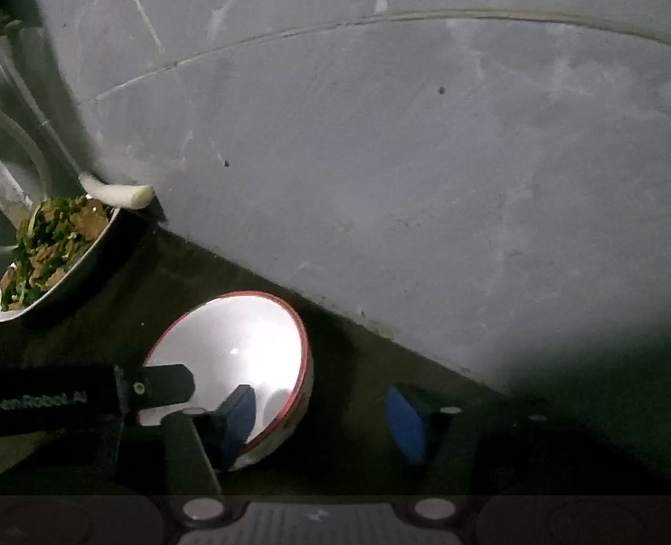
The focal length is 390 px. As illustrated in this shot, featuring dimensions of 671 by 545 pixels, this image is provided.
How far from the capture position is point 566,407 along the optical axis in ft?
0.434

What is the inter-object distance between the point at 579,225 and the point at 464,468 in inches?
2.46

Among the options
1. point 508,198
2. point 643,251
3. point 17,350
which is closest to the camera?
point 643,251

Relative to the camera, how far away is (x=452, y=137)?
0.093 m

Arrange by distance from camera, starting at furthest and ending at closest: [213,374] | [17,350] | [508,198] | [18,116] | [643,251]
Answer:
[18,116] → [17,350] → [213,374] → [508,198] → [643,251]

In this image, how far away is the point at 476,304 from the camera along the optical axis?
0.439 ft

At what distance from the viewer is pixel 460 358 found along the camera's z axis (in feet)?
0.534

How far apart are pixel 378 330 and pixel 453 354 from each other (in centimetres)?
4.6

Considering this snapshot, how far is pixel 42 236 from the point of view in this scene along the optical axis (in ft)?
0.994

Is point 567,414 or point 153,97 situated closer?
point 567,414

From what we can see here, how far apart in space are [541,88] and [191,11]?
0.391ft

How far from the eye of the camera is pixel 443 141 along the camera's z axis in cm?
9.6

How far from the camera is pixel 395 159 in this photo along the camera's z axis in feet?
0.367

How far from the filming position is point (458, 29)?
7.0 cm

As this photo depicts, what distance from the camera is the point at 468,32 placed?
2.72 inches

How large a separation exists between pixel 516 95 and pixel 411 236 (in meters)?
0.067

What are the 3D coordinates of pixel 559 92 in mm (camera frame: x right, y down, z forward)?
(46, -37, 65)

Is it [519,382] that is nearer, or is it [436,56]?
[436,56]

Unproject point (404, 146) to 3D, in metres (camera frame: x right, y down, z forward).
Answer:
(0.019, -0.035, 0.106)

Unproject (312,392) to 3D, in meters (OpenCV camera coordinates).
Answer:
(-0.011, 0.057, 0.183)

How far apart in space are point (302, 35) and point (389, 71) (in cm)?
2.9

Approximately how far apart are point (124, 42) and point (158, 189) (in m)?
0.140
